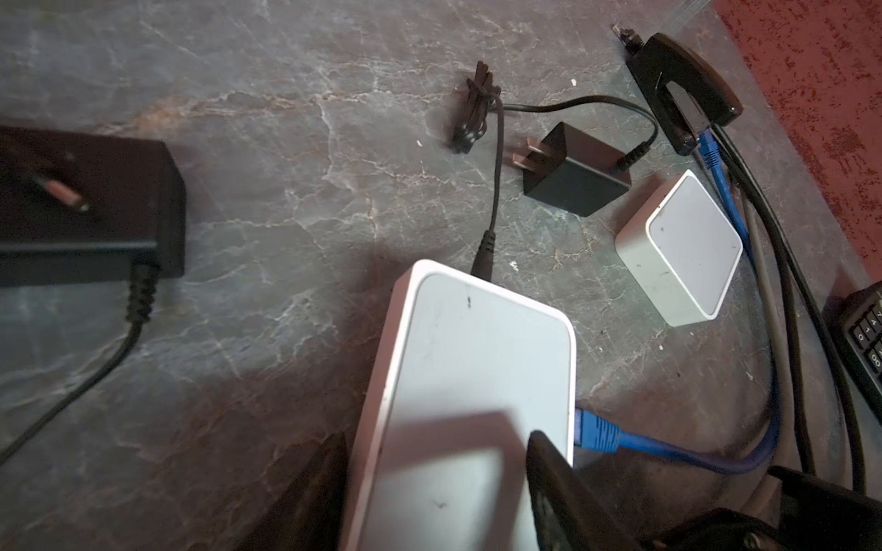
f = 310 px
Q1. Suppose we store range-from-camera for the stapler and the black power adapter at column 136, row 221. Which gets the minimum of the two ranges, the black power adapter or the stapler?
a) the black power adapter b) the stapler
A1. a

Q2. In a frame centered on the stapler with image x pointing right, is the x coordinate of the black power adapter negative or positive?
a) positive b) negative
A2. b

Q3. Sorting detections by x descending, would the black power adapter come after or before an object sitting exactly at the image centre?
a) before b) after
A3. b

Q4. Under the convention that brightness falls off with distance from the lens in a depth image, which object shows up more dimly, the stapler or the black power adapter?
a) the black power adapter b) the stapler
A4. b

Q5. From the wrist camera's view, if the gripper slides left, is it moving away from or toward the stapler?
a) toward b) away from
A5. b

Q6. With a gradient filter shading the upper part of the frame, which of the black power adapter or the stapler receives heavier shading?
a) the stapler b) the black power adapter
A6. a

